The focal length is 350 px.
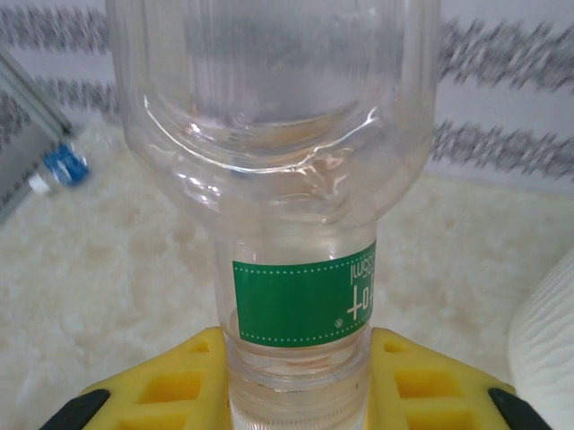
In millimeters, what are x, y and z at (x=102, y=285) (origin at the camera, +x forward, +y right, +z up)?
(532, -280, -101)

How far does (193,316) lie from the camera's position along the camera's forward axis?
48.4 cm

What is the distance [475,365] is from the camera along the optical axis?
402mm

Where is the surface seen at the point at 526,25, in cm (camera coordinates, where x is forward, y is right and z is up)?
(34.3, 23.4, 19.0)

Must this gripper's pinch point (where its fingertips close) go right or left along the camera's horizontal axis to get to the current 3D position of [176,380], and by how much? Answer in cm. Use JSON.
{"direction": "left", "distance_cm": 2.2}

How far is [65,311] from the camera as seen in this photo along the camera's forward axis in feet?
1.69

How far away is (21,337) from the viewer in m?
0.51

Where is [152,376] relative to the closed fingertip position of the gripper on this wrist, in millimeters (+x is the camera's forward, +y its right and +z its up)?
(-26, -26, 5)

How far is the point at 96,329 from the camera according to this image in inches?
19.45

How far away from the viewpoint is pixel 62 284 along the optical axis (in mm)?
542

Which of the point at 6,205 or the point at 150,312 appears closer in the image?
the point at 150,312

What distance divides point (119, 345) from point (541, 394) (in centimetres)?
49.1

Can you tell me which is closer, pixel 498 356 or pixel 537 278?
pixel 498 356

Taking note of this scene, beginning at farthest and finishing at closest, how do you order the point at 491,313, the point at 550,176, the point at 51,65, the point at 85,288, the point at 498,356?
the point at 51,65 > the point at 85,288 > the point at 550,176 > the point at 491,313 > the point at 498,356

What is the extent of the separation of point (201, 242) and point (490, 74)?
1.446 ft

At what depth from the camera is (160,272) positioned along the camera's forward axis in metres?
0.53

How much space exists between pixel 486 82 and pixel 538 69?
0.161 ft

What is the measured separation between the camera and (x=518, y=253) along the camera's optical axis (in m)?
0.46

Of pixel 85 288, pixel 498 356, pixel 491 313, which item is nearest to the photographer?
pixel 498 356

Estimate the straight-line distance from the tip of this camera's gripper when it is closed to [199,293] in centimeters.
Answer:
43.2

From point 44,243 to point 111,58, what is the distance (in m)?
0.33

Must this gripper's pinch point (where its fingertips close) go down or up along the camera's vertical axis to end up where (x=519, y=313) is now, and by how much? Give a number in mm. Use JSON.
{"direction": "down", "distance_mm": 72}

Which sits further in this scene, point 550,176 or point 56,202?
point 56,202

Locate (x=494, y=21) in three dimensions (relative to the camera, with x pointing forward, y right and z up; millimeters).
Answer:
(348, 207, 198)

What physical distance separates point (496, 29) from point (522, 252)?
11.01 inches

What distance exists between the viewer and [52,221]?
2.023 feet

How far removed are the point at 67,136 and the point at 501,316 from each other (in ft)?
2.90
